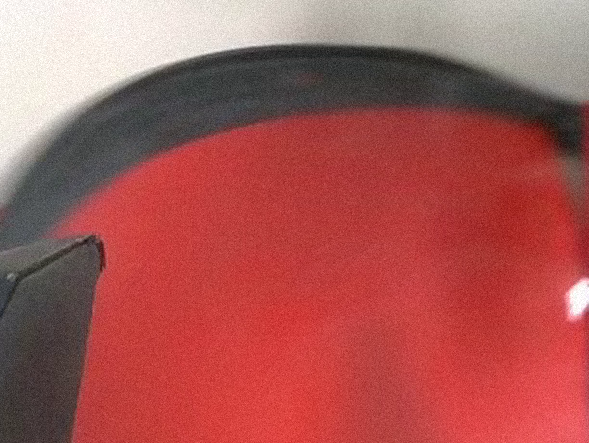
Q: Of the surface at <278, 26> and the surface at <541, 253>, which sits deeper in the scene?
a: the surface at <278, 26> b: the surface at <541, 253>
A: a
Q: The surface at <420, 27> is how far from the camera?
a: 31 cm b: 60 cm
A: a
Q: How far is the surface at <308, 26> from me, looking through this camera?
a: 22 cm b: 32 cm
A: b
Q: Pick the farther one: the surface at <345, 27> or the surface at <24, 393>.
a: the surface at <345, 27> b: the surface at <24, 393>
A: a
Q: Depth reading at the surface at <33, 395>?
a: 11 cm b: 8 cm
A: b
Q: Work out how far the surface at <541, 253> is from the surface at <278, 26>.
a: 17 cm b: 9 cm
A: a
